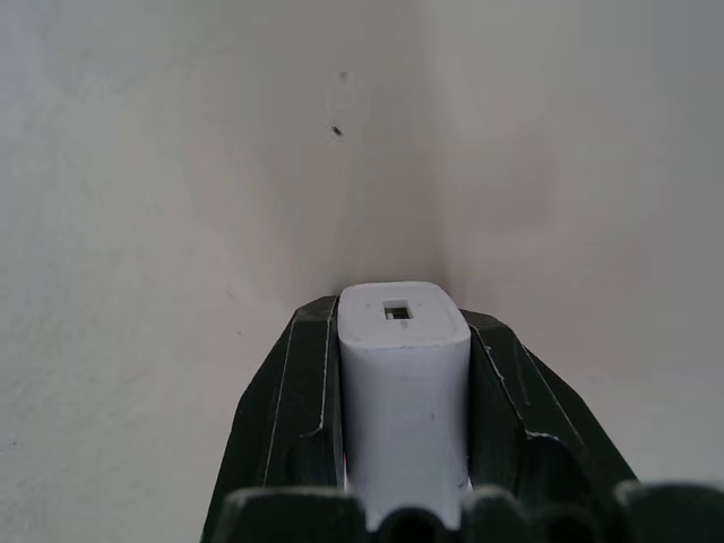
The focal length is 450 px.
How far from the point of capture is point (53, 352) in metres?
0.112

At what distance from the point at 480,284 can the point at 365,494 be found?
0.174ft

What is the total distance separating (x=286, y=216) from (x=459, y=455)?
6.0cm

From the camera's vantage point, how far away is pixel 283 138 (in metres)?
0.095

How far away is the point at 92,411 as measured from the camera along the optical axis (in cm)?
11.8

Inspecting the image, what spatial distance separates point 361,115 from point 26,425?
11.9 centimetres

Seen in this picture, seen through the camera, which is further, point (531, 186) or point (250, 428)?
point (531, 186)

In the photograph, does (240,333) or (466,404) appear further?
(240,333)

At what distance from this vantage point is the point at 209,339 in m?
0.110

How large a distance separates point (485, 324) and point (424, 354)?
0.017 metres

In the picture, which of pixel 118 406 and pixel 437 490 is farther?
pixel 118 406

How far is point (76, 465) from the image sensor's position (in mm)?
123

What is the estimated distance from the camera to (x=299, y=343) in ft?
0.252

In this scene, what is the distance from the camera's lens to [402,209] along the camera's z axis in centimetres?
10.1

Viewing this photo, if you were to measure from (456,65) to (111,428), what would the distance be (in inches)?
4.89

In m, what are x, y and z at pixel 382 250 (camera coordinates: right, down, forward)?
(0.006, -0.004, 0.103)

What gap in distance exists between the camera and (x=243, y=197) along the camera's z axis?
0.324 ft

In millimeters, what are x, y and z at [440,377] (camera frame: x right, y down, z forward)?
(14, 18, 74)

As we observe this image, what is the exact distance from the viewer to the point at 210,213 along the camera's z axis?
100 mm

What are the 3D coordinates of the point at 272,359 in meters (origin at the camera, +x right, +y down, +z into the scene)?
(-0.014, 0.015, 0.073)
